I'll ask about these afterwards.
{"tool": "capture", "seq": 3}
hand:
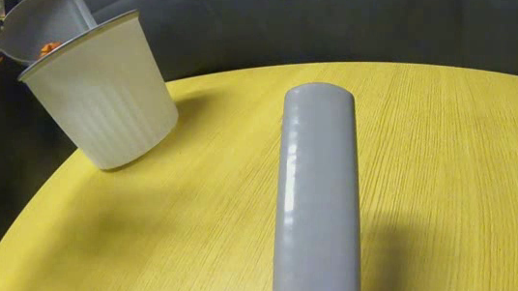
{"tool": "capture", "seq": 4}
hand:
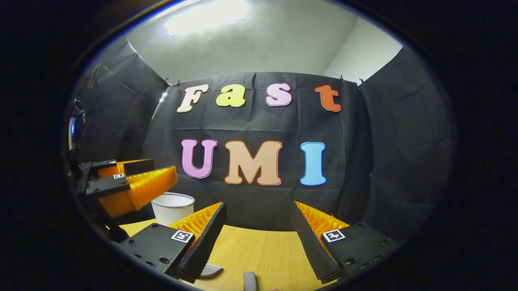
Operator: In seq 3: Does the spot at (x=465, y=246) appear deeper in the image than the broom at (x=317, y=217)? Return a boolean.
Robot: True
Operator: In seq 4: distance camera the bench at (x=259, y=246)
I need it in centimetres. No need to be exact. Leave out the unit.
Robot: 41
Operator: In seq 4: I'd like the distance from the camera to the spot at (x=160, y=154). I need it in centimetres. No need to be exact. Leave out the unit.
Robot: 66
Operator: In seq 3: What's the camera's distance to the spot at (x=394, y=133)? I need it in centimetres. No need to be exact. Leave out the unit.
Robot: 27
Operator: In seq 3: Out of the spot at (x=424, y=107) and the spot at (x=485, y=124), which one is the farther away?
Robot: spot at (x=424, y=107)
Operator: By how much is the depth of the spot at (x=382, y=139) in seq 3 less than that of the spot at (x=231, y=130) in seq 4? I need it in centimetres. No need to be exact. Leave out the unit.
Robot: 36
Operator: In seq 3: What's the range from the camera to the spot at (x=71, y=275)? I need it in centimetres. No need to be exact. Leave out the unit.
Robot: 25
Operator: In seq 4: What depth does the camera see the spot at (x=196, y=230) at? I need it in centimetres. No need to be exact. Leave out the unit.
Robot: 8
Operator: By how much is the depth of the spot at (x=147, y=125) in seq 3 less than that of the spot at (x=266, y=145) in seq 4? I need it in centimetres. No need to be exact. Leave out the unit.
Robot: 22
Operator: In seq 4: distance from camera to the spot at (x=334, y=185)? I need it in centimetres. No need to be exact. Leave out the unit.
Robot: 53
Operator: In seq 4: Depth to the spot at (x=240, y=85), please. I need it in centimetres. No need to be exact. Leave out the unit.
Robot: 66
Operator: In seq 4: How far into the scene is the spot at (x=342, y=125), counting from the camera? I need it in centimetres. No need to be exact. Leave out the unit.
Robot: 53
